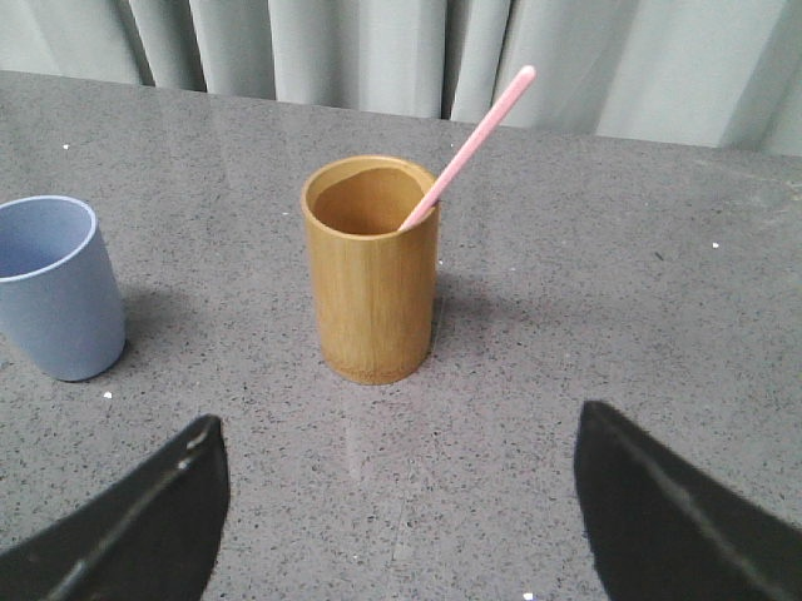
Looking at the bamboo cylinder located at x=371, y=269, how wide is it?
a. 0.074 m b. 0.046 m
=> a
